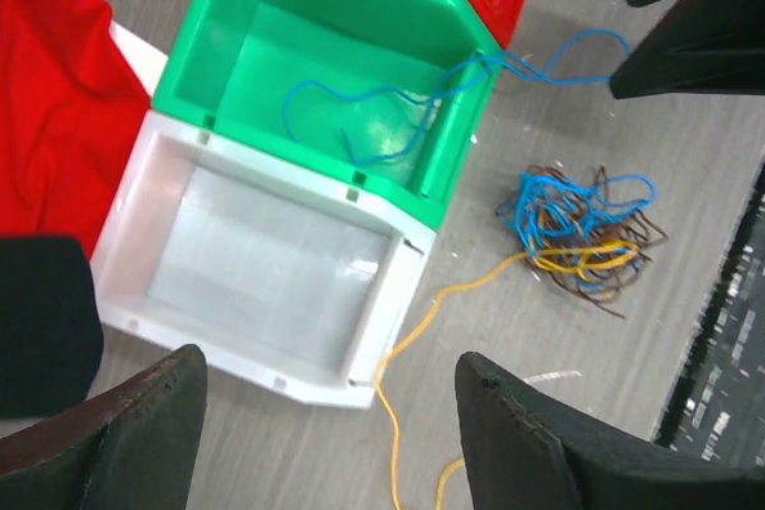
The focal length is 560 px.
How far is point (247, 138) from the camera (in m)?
0.31
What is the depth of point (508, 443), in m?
0.10
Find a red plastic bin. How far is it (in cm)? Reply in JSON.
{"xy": [499, 3], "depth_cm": 33.4}
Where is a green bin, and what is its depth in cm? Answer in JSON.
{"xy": [362, 34], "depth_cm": 37.0}
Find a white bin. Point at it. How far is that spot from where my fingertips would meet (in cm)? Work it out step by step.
Where the fingertips would meet: pixel (327, 356), depth ≈ 14.9 cm
White bin: pixel (259, 260), depth ≈ 38.5 cm
Ahead = object depth − fingertip depth = 38.5 − 14.9 = 23.6 cm
Right of the fingertips ≈ -5.1 cm
Down from the fingertips ≈ -3.8 cm
Straight-line distance = √(ahead² + right² + down²) = √(23.6² + (-5.1)² + (-3.8)²) = 24.4 cm
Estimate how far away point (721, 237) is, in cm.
37.8
